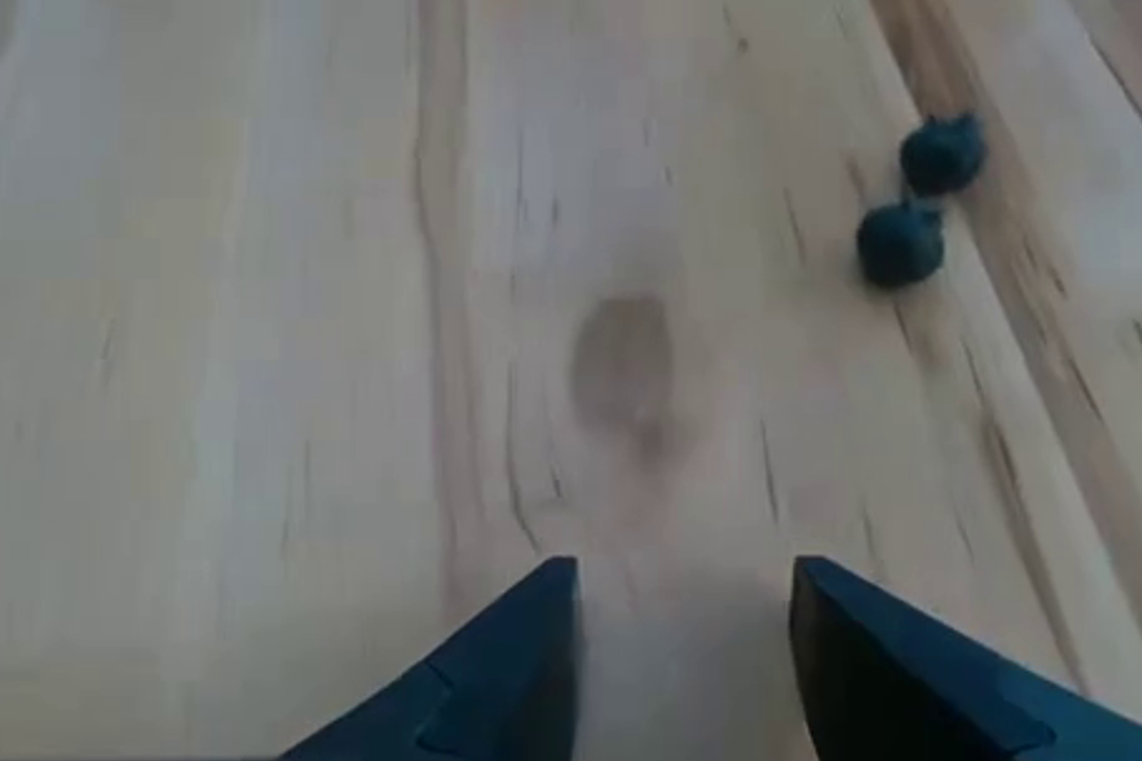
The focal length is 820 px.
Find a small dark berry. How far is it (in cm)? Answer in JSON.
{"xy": [944, 149], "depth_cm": 14.2}
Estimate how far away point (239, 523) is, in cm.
11.9
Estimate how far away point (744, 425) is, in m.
0.128
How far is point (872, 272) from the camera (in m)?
0.138
